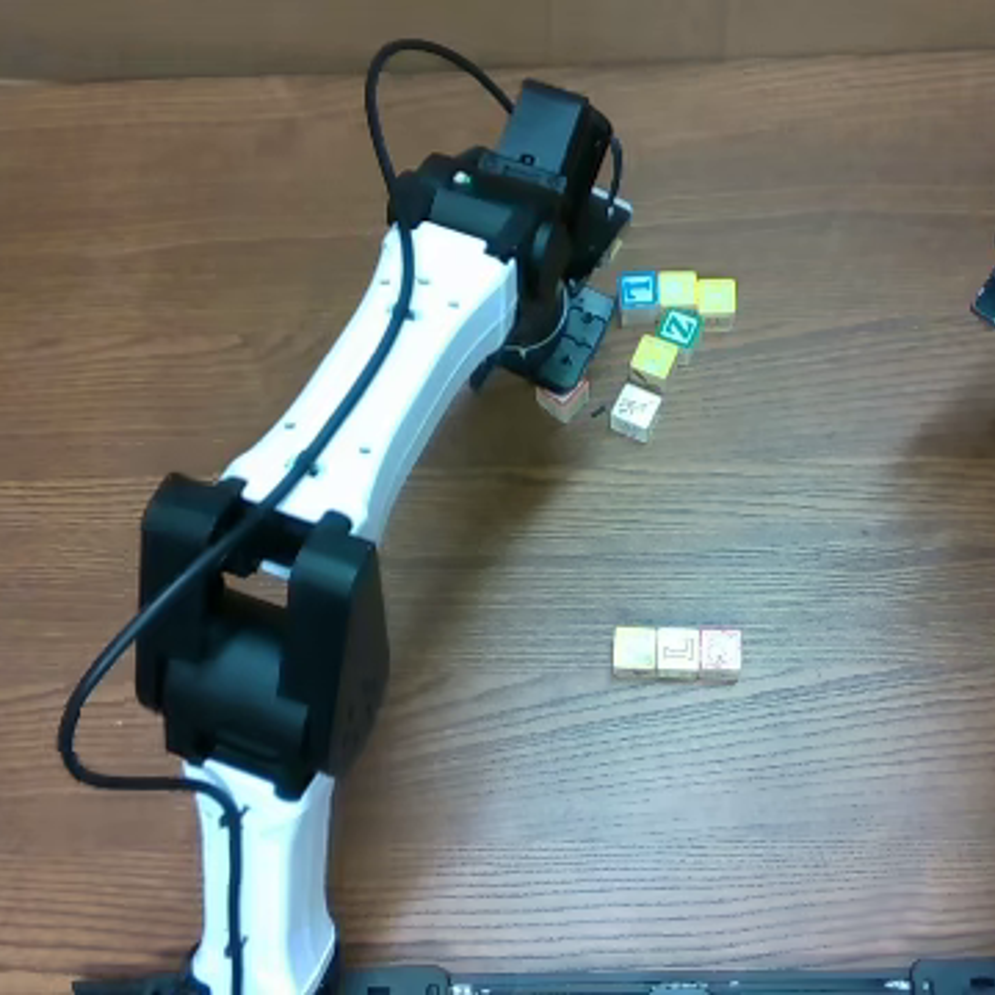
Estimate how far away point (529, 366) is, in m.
0.792
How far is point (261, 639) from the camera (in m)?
0.530
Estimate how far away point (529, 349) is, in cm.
77.9
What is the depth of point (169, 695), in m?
0.533
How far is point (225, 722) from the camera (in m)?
0.531
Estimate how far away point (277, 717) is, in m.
0.522
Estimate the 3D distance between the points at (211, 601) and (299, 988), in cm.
25.0
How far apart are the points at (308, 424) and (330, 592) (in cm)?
8.2
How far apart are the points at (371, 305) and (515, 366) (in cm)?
23.4
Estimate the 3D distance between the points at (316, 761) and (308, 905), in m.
0.169
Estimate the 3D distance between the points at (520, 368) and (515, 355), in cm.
1.1
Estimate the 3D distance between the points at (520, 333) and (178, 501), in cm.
29.2
